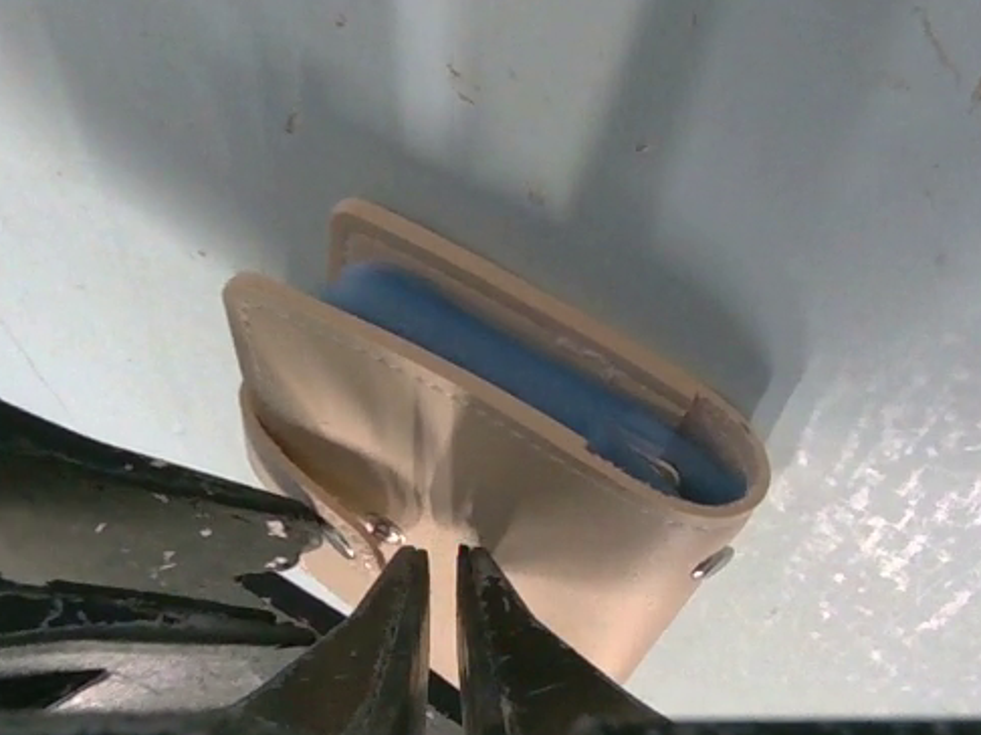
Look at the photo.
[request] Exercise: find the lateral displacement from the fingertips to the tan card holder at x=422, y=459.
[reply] 3 mm to the left
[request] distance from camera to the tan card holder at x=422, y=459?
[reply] 132 mm
